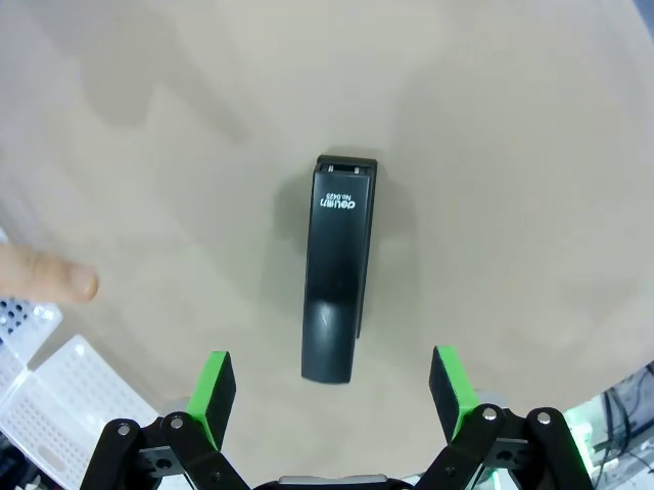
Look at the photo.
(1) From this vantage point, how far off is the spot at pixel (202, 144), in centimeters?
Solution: 20.3 centimetres
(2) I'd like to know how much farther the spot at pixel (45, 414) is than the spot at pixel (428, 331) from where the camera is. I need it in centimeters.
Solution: 16.0 centimetres
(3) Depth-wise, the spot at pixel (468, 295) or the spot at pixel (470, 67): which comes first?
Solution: The spot at pixel (470, 67)
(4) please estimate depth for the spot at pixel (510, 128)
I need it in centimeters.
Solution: 17.6 centimetres
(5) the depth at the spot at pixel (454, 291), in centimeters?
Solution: 22.4 centimetres
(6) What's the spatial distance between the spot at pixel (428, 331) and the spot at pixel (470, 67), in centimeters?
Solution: 16.7 centimetres
